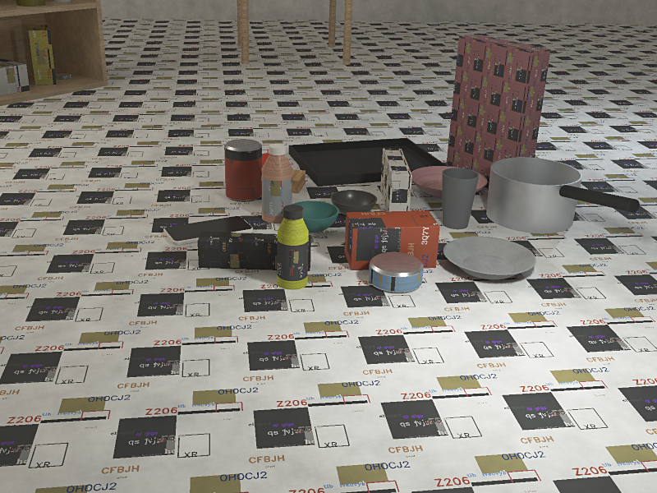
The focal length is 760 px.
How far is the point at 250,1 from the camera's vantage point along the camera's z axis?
3.835 metres

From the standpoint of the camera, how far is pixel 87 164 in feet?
5.527

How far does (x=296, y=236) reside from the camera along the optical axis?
1132mm

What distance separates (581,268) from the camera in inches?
50.06

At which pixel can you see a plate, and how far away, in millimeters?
[489, 256], 1293 millimeters

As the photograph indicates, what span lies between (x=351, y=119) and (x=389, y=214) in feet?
2.962

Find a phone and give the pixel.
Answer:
(195, 228)

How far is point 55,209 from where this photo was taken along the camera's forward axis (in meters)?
1.439

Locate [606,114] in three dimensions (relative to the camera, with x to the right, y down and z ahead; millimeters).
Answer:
(830, -394, 2258)

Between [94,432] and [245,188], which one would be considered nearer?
[94,432]

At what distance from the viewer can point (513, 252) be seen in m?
1.287

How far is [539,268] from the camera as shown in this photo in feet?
4.155

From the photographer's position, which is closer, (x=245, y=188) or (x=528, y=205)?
(x=528, y=205)

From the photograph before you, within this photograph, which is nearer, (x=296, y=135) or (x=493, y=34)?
(x=296, y=135)

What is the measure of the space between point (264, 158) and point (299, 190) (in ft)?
0.339

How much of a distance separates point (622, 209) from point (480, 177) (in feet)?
1.334

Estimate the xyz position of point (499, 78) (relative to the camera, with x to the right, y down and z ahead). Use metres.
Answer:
(0.346, -0.340, 1.528)

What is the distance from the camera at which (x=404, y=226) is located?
1220 mm

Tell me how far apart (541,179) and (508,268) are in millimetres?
345
